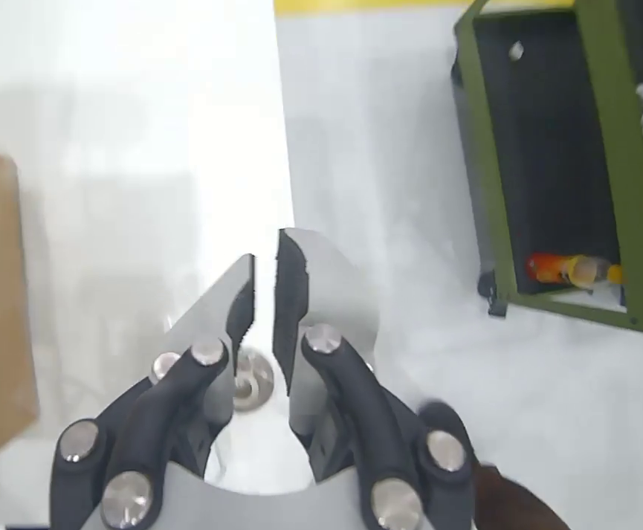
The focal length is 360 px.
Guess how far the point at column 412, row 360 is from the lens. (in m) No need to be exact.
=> Around 0.97 m.
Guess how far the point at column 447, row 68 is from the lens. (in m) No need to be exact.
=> Around 0.97 m.
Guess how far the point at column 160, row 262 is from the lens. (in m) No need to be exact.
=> Around 0.29 m.
